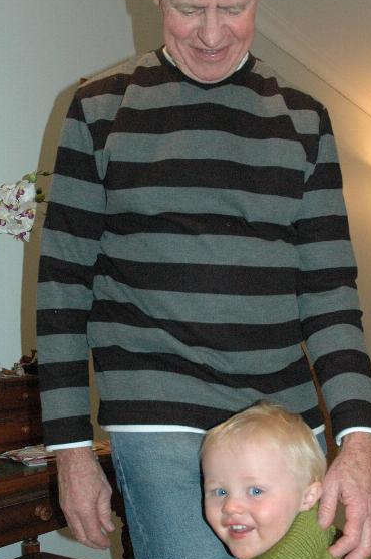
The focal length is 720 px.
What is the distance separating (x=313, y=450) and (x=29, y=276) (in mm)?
1498

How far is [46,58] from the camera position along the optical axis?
8.26ft

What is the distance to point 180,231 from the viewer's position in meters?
1.08

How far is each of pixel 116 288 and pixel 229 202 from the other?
0.71 ft

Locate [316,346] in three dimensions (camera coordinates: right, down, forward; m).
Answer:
(0.21, 0.11, 1.14)

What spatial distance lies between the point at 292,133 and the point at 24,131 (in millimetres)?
1433

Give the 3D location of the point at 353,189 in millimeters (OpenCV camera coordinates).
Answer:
(1156, -620, 4954)

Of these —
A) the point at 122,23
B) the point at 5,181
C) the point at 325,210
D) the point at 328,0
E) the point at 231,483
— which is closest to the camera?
the point at 231,483

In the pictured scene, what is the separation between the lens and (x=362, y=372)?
1.11 m

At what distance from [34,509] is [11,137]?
130cm

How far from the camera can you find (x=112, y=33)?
2.85m

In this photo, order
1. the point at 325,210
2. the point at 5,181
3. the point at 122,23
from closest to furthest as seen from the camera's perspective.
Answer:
the point at 325,210, the point at 5,181, the point at 122,23

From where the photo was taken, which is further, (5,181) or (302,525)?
(5,181)

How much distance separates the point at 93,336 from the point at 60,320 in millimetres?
56

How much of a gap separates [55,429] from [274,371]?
1.12 feet

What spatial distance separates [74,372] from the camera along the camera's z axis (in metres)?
1.10

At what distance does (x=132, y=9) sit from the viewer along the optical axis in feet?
9.86

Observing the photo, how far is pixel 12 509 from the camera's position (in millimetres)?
1412

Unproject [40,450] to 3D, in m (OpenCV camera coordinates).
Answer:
(-0.34, 0.40, 1.69)

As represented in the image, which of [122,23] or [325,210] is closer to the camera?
[325,210]

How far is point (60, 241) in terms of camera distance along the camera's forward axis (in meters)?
1.12

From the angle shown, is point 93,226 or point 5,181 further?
point 5,181

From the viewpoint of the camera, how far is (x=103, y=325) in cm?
110
